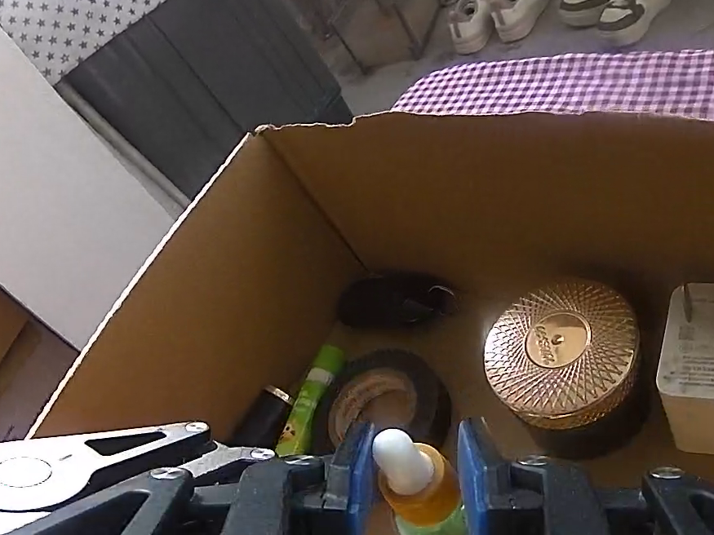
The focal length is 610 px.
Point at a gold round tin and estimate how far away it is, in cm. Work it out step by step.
Location: (565, 347)
Opposite edges: (493, 391), (636, 320)
Span in the image = √((636 - 493)² + (391 - 320)²) = 160 px
True span ≈ 5.2 cm
Depth = focal length · true span / span in the image = 610 · 5.2 / 160 = 19.8 cm
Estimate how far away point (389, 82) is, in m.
1.44
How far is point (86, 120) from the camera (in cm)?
88.6
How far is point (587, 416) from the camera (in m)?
0.18
